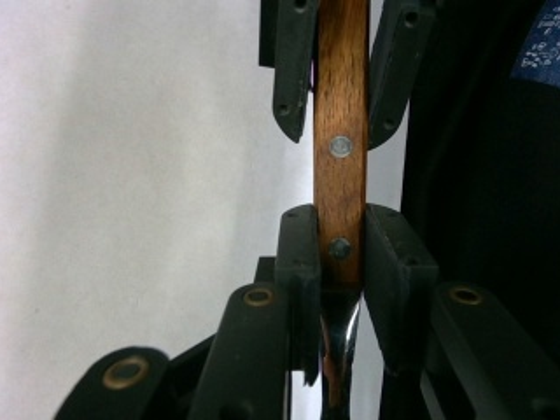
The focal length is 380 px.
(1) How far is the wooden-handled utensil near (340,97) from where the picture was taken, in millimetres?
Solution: 88 mm
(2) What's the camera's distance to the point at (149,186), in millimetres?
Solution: 163 mm
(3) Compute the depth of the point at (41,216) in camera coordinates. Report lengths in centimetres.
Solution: 16.5 cm
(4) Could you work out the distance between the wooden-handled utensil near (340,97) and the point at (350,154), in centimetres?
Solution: 1.4 cm
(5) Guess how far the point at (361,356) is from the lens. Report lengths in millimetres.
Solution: 149 mm
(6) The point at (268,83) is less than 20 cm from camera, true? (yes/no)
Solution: Yes
